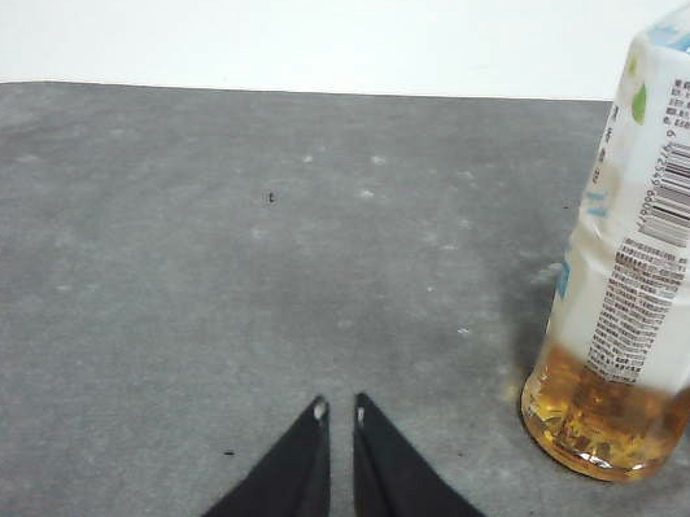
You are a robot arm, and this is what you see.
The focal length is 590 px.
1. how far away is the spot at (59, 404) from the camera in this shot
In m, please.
approximately 0.27 m
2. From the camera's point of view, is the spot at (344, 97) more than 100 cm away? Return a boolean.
false
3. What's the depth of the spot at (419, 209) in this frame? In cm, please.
approximately 46 cm
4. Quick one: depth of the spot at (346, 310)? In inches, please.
approximately 14 in
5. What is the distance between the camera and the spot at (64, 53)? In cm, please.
approximately 65 cm
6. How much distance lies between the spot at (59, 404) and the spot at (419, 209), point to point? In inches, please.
approximately 11 in
